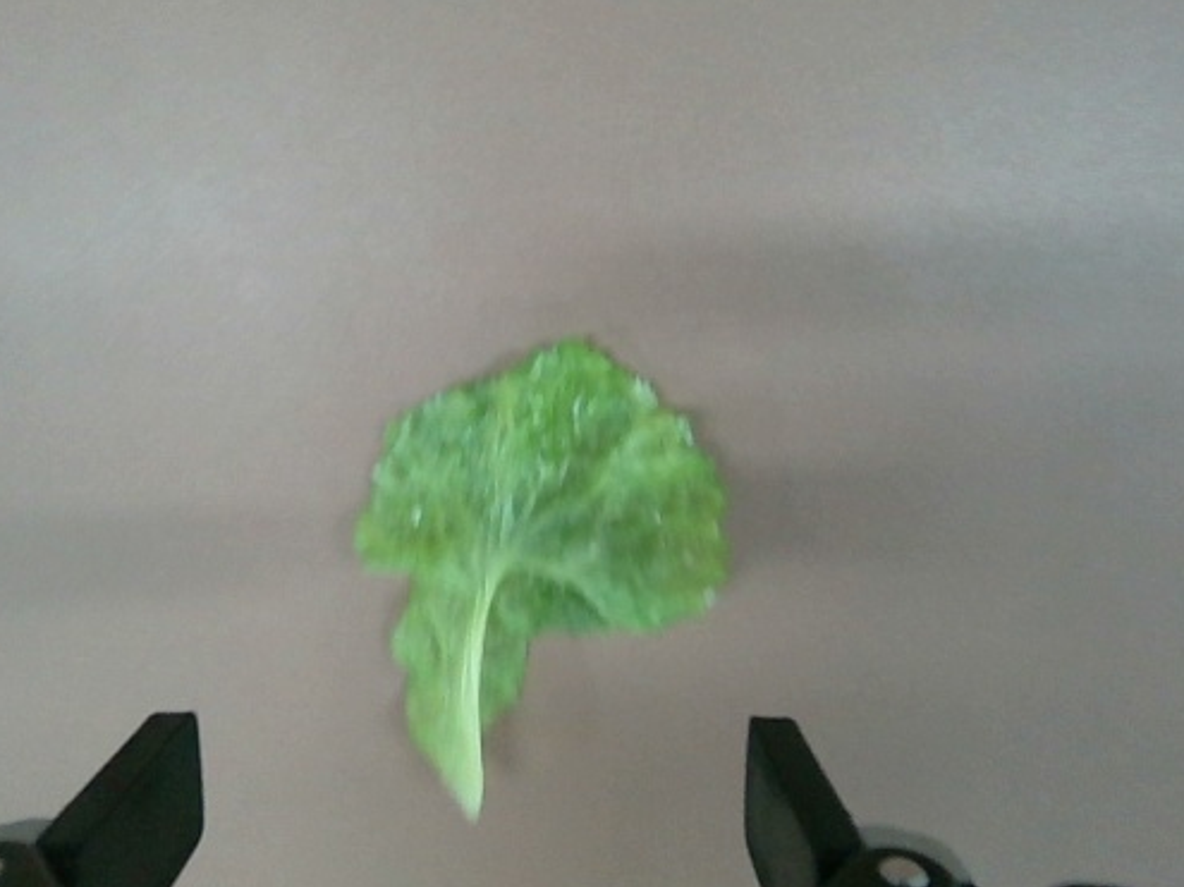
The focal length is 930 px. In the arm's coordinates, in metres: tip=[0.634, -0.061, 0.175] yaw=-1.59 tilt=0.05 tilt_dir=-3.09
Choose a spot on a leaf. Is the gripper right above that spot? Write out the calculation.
Leaf: at (541, 503)
Going straight down, the gripper lands at: (500, 527)
Gap right in the picture: about 0.015 m
Gap up in the picture: about 0.009 m
Picture right, in the arm's axes = (cos(yaw), sin(yaw)) = (cos(-1.59), sin(-1.59)) = (-0.019, -1.000)
Picture up, in the arm's axes = (-sin(yaw), cos(yaw)) = (1.000, -0.019)
Move = gap right * picture right + gap up * picture up = 0.015 * (-0.019, -1.000) + 0.009 * (1.000, -0.019) = (0.009, -0.015) m
Target = tip + move = (0.634, -0.061) + (0.009, -0.015) = (0.643, -0.076) m
Length of the move = sqrt(0.009^2 + (-0.015)^2) = 0.017 m
Lined up (within 0.02 m)? 0.017 < 0.02, so yes
